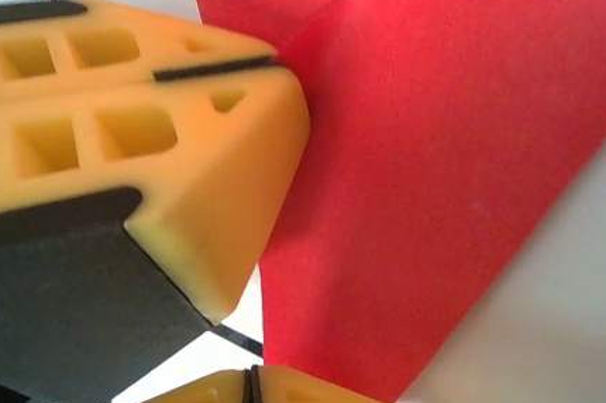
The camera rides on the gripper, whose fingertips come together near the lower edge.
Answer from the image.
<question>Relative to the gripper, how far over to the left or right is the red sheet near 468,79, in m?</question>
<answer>right: 0.028 meters</answer>
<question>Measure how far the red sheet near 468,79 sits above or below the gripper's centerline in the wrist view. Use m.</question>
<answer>up: 0.052 meters</answer>
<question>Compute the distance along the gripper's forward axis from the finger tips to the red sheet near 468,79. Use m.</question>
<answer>around 0.005 meters</answer>
